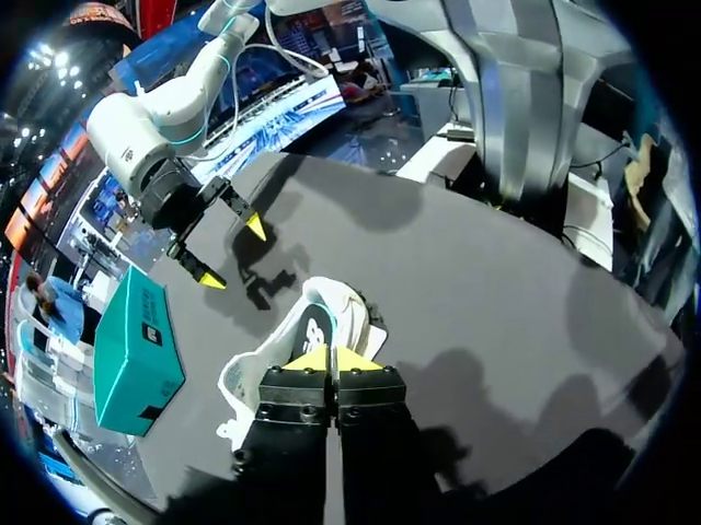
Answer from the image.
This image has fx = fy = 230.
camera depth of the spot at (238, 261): 48.5 cm.
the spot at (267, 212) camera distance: 55.1 cm.
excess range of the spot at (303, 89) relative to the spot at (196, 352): 170.5 cm.
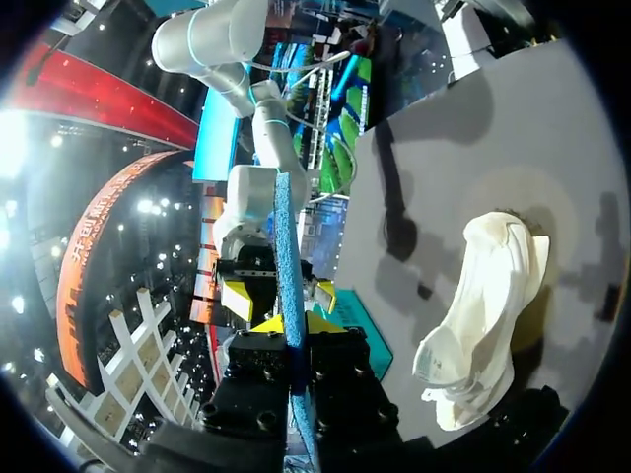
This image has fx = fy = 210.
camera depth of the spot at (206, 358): 657.3 cm.
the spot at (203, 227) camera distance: 607.8 cm.
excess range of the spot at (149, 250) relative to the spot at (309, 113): 235.4 cm.
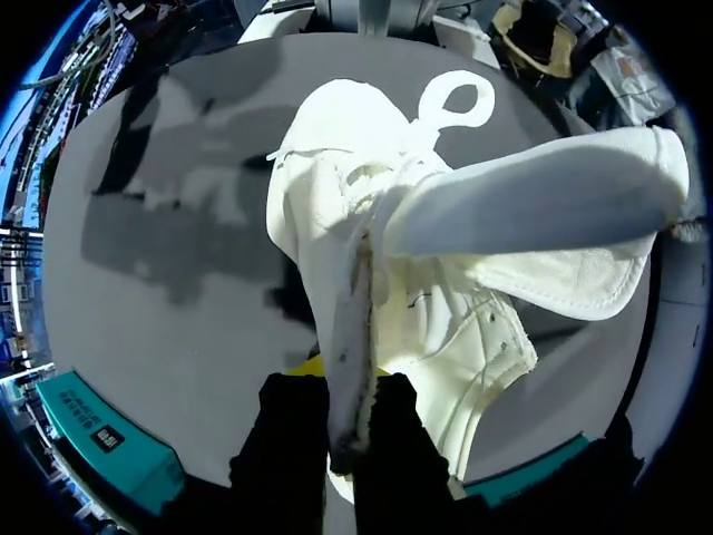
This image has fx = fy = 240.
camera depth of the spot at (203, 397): 19.8 cm.
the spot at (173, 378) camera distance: 19.8 cm.
